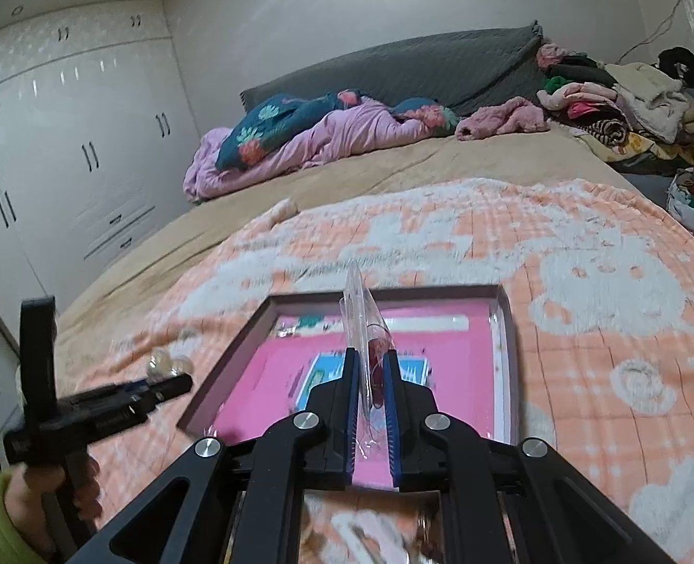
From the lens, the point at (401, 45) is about 1618 millimetres away.
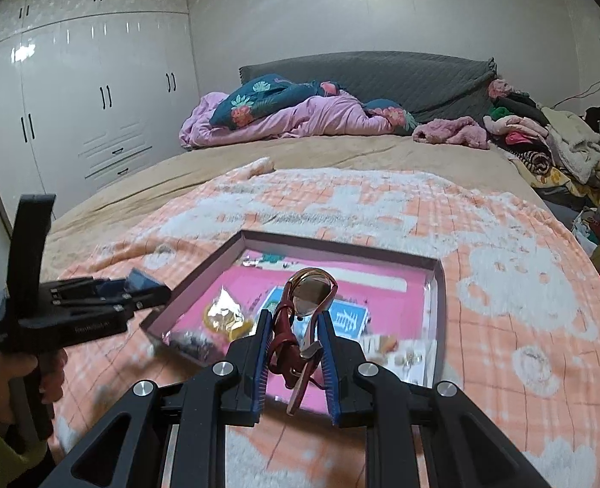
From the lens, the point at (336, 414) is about 64 millimetres away.
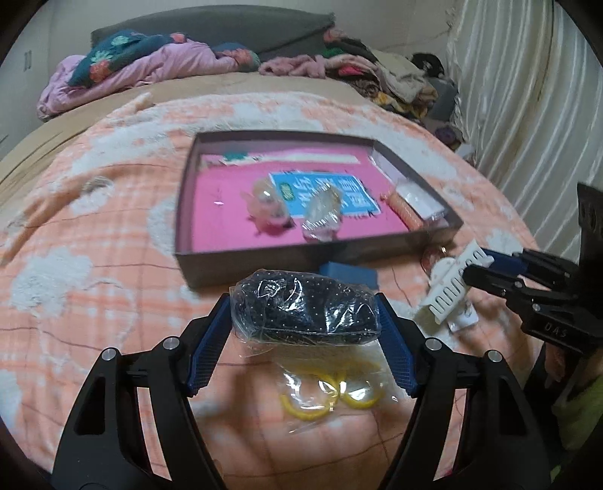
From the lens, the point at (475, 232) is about 285 millimetres away.
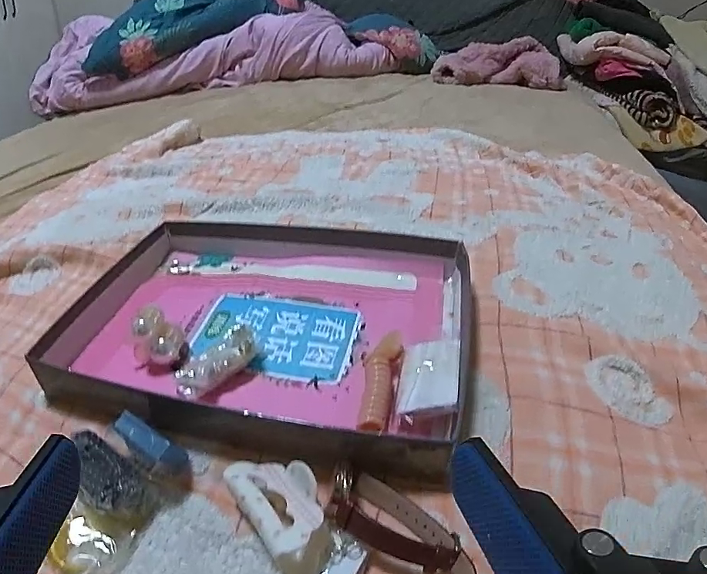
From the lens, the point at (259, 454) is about 273 millimetres away.
